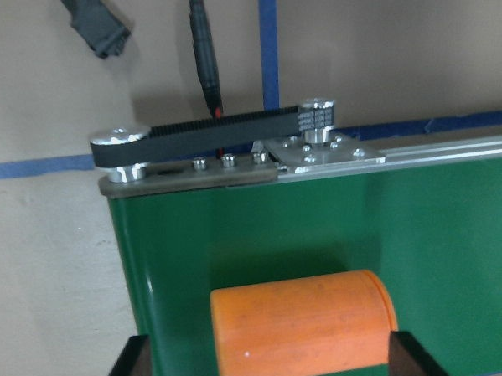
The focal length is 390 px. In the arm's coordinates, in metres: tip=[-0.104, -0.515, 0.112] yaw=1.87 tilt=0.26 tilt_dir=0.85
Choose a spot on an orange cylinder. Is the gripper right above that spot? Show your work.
Orange cylinder: pixel (316, 326)
Going straight down, the gripper lands at: (259, 319)
Offset right in the picture ≈ 0.026 m
Offset up in the picture ≈ -0.005 m
Picture right, in the arm's axes = (cos(yaw), sin(yaw)) = (cos(1.87), sin(1.87)) = (-0.295, 0.956)
Picture up, in the arm's axes = (-sin(yaw), cos(yaw)) = (-0.956, -0.295)
Move = offset right × picture right + offset up × picture up = 0.026 × (-0.295, 0.956) + (-0.005) × (-0.956, -0.295) = (-0.003, 0.026) m
New position = tip + move = (-0.104, -0.515) + (-0.003, 0.026) = (-0.107, -0.489) m
Distance to move = √((-0.003)² + 0.026²) = 0.026 m
Lined up (within 0.02 m)? 0.026 ≥ 0.02, so no
